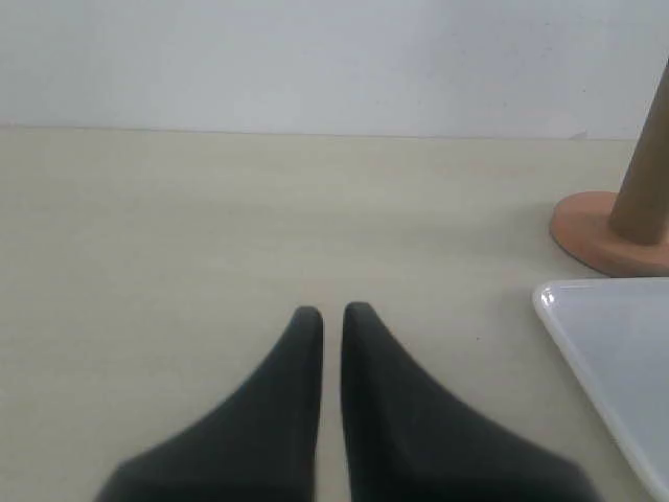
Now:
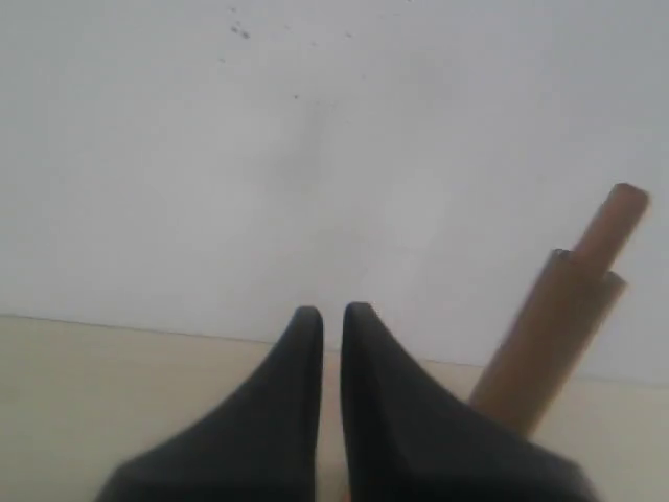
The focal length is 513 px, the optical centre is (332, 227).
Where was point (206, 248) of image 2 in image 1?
[390, 44]
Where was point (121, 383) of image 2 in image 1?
[341, 158]
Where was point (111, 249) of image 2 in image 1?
[317, 57]
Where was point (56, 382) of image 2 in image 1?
[297, 158]
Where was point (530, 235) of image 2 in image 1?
out of view
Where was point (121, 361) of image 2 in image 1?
[338, 147]
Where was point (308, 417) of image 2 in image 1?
on the gripper
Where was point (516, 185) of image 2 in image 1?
out of view
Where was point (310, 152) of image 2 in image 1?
out of view
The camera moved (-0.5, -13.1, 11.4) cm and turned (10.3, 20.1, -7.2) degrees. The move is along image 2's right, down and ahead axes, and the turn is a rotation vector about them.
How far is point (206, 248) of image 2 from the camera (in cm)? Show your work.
Same point in image 1: (390, 44)
Lens distortion: small
Without the rotation = (390, 44) rotated by (-10.3, -20.1, 7.2) degrees = (225, 138)
Shift in y = 138 - 248 = -110 px
Pixels from centre = 138 - 227 = -89 px
Depth = (focal length * move down - pixels from centre * move ahead) / shift = (513 * (-13.1) - (-89) * 11.4) / (-110) = (-6720.3 - (-1014.6)) / (-110) = -5705.7 / (-110) = 51.9 cm
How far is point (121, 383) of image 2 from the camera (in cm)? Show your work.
Same point in image 1: (341, 158)
Lens distortion: small
Without the rotation = (341, 158) rotated by (-10.3, -20.1, 7.2) degrees = (158, 240)
Shift in y = 240 - 383 = -143 px
Pixels from centre = 240 - 227 = 13 px
Depth = (focal length * move down - pixels from centre * move ahead) / shift = (513 * (-13.1) - 13 * 11.4) / (-143) = (-6720.3 - 148.2) / (-143) = -6868.5 / (-143) = 48.0 cm
